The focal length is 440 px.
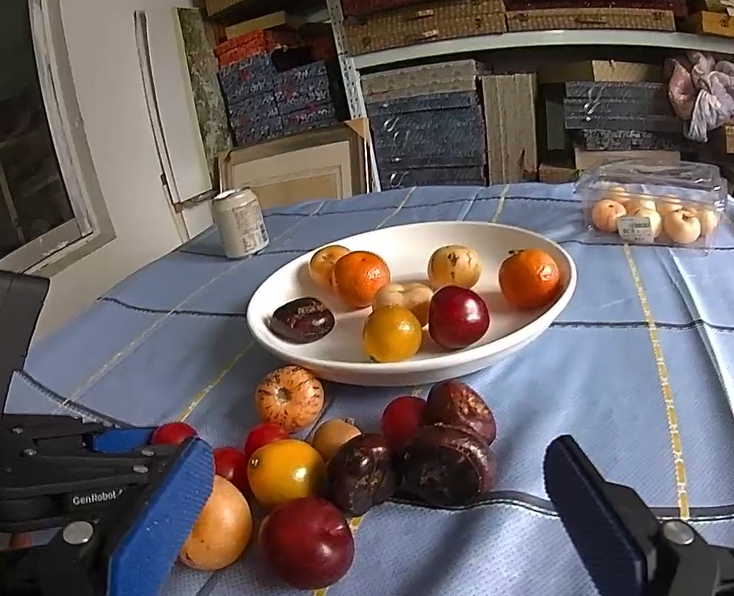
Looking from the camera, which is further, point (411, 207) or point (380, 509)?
point (411, 207)

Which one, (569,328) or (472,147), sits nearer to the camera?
(569,328)

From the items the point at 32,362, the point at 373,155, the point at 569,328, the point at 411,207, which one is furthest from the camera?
the point at 373,155

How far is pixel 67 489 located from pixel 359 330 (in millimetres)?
238

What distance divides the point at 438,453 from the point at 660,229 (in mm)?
380

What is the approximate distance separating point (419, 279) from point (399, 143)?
1.18m

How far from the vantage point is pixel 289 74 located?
1542 mm

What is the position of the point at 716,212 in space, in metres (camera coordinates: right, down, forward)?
(0.353, -0.093, 0.337)

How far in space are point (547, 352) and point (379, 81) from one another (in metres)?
1.36

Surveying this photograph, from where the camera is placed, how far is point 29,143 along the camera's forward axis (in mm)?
1103

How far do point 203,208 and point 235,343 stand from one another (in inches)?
59.16

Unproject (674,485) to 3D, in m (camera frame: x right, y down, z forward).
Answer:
(0.147, 0.088, 0.159)

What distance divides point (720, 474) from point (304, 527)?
0.20 meters

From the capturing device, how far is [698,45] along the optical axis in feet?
2.83

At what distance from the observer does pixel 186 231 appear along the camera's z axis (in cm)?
163.9

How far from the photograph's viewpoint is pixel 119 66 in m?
1.27

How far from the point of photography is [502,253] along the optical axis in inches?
15.50

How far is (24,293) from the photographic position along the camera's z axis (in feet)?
0.45

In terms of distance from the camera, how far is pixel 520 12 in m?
1.06

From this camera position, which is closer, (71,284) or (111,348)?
(111,348)

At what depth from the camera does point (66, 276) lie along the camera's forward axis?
117.8cm

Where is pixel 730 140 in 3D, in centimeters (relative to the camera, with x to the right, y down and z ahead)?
(99.8, -45.9, 85.2)

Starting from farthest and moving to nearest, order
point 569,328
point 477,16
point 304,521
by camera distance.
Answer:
point 477,16
point 569,328
point 304,521
